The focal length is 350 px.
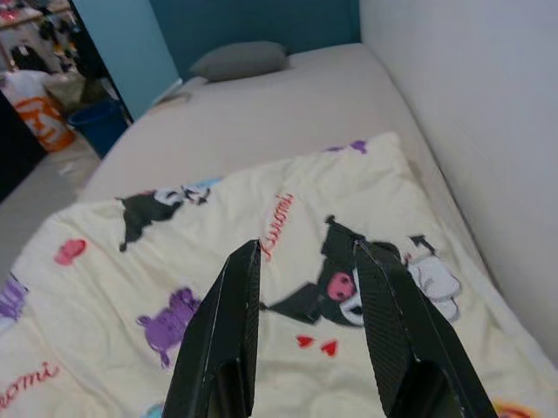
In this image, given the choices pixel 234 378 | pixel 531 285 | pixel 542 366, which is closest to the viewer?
pixel 234 378

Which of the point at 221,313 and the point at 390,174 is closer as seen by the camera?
the point at 221,313

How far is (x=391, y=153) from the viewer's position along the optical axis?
67.4 centimetres

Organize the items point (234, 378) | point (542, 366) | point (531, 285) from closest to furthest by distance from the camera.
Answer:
point (234, 378) < point (542, 366) < point (531, 285)

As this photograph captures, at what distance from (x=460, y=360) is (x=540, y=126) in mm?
468

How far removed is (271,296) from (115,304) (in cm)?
25.0

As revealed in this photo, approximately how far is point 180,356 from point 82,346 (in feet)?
1.804

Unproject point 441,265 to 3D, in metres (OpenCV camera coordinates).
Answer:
(0.215, 0.077, 0.478)

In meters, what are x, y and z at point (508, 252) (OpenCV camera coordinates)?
(0.339, 0.066, 0.534)

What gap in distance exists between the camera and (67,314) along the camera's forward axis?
0.568 metres

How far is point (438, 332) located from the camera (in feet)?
0.244

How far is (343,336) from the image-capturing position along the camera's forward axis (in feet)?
1.495

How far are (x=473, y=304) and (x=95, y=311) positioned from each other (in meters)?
0.539

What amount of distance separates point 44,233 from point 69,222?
65 mm

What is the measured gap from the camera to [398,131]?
85.2 cm

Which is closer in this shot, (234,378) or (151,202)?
(234,378)

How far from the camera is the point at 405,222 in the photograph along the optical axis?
0.553 meters

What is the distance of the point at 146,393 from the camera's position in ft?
1.479

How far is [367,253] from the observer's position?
0.105 metres

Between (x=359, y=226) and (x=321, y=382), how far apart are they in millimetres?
250

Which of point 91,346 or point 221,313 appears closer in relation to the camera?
point 221,313

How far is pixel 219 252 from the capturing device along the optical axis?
607 mm

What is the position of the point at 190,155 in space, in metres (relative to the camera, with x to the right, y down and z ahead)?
(-0.230, -0.134, 0.939)
